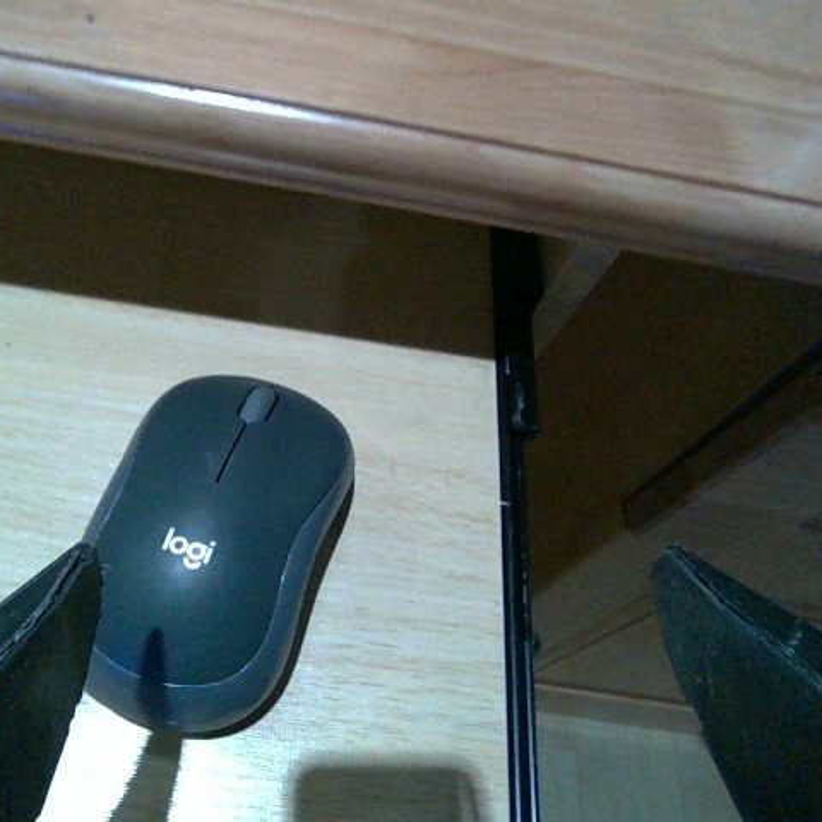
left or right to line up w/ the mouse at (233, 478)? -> Left
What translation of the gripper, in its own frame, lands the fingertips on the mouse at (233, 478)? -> 2.8 cm left, 2.8 cm down and 6.4 cm forward
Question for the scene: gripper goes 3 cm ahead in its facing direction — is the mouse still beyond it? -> Yes
